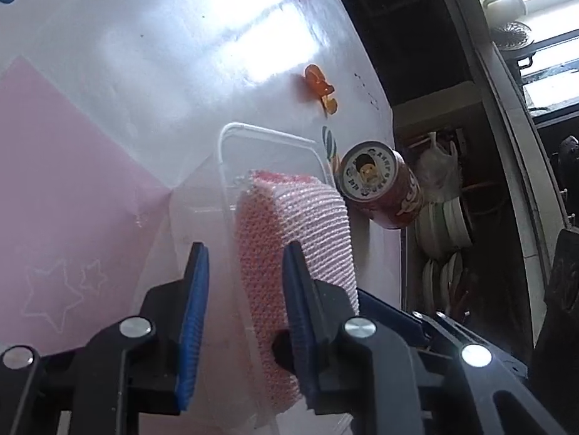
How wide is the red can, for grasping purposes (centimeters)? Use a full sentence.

The real width of the red can is roughly 6 centimetres.

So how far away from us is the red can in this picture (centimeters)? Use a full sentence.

Seen from the camera, the red can lies at a depth of 32 centimetres.

